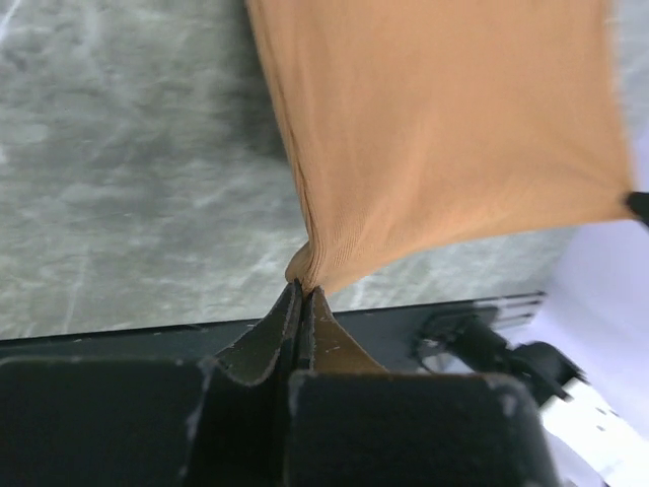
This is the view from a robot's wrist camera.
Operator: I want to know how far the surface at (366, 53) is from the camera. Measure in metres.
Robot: 0.244 metres.
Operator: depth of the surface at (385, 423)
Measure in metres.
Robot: 0.031 metres.
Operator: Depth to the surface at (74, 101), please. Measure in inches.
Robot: 7.0 inches.
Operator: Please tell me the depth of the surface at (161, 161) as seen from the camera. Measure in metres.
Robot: 0.214 metres.
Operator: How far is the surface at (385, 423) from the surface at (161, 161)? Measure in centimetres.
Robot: 21.4 centimetres.
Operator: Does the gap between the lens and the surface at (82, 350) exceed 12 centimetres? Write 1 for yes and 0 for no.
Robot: 1
